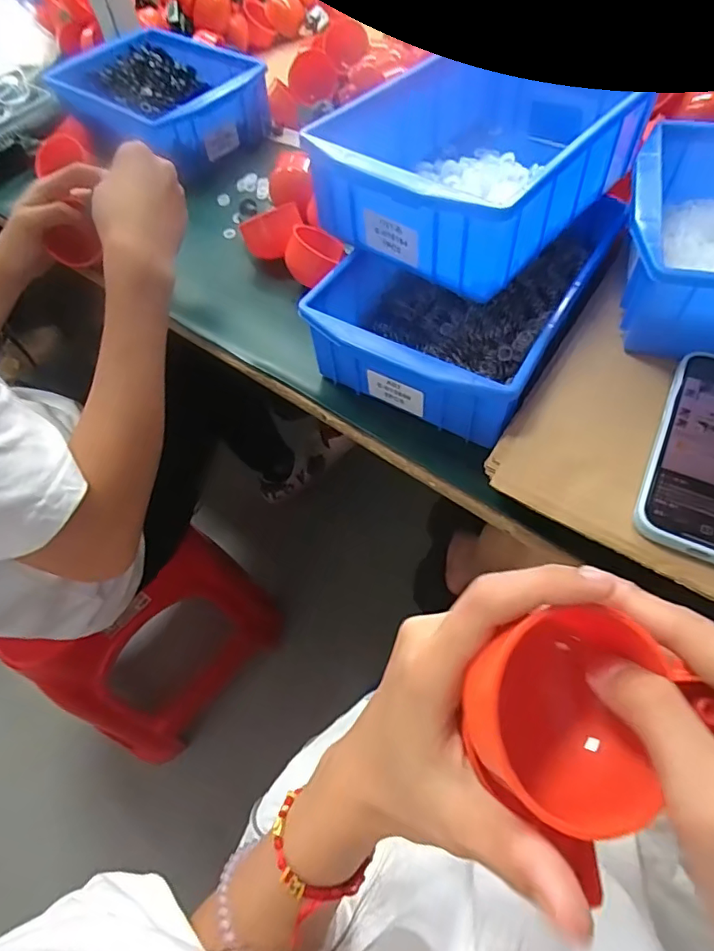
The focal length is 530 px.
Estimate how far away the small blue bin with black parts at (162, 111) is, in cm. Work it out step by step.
Edge pixels: (48, 70), (267, 136)
Physical size ≈ 29.7 cm
Size in pixels = √((267 − 48)² + (136 − 70)²) = 229 px
Distance from the camera = focal length × physical size ÷ size in pixels = 530 × 29.7 ÷ 229 = 68.7 cm
